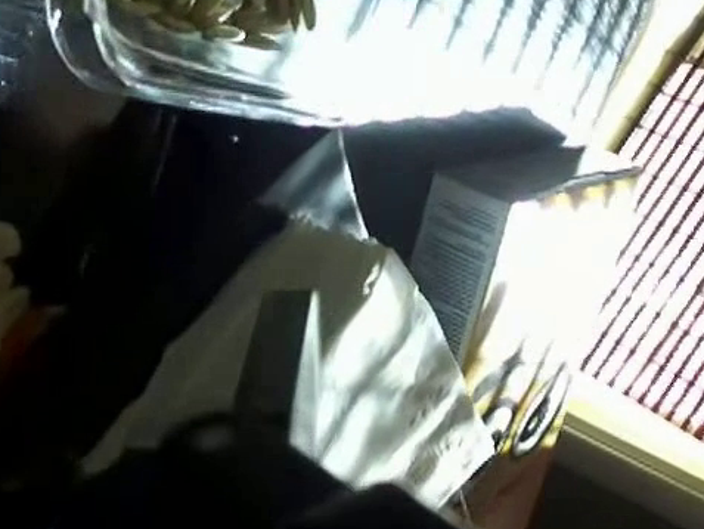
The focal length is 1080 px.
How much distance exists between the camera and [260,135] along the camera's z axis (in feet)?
1.32

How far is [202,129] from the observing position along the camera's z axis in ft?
1.28

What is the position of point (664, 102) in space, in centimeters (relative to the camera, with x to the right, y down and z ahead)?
(40.1, -20.7, 135.7)

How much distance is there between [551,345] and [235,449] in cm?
57.6

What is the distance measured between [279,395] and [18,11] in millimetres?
216

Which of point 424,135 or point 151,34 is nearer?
point 151,34

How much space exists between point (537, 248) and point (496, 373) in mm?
76

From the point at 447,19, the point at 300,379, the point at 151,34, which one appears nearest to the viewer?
the point at 300,379

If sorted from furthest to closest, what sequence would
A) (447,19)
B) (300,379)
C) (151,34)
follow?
(447,19)
(151,34)
(300,379)

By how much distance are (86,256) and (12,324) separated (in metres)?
0.03

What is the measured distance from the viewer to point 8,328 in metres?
0.36

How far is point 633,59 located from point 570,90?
0.328 ft

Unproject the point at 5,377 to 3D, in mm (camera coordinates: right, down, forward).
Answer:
(-113, 36, 364)

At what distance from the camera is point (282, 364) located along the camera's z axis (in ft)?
0.44

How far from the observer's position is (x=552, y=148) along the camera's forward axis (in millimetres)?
669

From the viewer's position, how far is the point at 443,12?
0.50 metres

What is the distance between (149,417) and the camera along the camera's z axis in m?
0.36

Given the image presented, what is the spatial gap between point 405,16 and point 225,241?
143 mm

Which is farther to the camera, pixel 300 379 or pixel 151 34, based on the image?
pixel 151 34

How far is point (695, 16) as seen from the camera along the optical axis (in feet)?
4.30

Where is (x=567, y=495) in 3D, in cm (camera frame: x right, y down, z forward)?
(23.2, 24.7, 116.9)

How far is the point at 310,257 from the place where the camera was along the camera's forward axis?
0.39m
